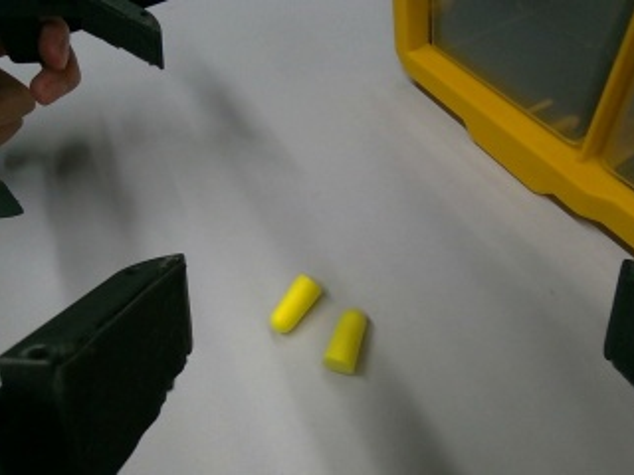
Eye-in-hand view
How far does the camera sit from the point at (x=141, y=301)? around 7 cm
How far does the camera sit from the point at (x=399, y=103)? around 26 cm
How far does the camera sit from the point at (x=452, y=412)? around 15 cm
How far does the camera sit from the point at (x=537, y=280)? around 17 cm
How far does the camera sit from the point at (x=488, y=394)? around 15 cm
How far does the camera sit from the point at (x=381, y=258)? around 20 cm
